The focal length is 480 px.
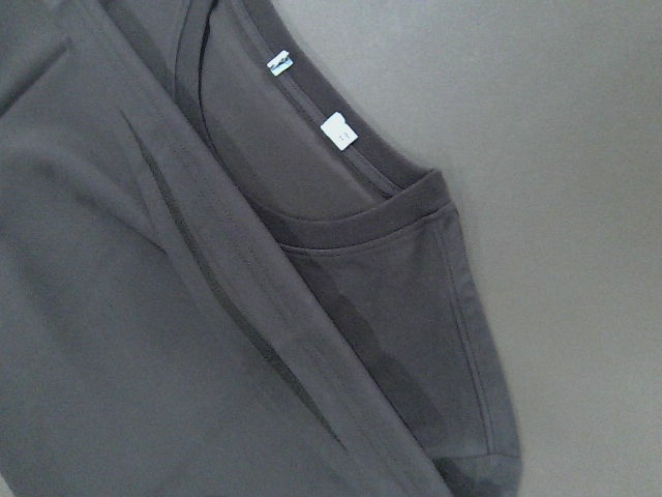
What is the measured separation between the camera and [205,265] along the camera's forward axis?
0.963 feet

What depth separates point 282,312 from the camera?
0.279 metres

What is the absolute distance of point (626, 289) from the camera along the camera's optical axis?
0.232 m

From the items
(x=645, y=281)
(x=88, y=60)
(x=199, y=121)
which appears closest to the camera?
(x=645, y=281)

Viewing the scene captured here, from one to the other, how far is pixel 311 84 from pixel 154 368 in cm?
20.4

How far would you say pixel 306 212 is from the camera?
0.908ft

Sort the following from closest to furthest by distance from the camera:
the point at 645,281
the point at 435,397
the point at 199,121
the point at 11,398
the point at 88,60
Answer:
the point at 645,281 → the point at 435,397 → the point at 199,121 → the point at 88,60 → the point at 11,398

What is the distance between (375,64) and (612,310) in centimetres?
17.5

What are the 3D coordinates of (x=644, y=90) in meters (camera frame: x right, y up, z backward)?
(0.149, 0.074, -0.227)

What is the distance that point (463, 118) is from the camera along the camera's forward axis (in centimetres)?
25.1

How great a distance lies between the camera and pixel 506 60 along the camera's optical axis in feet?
0.799

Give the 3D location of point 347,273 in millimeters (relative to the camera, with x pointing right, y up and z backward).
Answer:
(8, -15, -271)

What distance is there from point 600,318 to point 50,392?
35.6cm

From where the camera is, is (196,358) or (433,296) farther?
(196,358)

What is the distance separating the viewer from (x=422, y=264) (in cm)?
25.9

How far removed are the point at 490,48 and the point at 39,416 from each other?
1.251 feet

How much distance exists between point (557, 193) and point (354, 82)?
0.122 meters

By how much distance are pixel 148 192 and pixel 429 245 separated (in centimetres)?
18.0

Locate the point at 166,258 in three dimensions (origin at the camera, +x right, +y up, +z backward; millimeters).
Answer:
(-107, -7, -309)

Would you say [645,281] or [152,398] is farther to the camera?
[152,398]

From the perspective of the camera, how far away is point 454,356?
256 mm

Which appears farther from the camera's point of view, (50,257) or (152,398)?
(50,257)

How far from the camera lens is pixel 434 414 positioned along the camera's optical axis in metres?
0.260
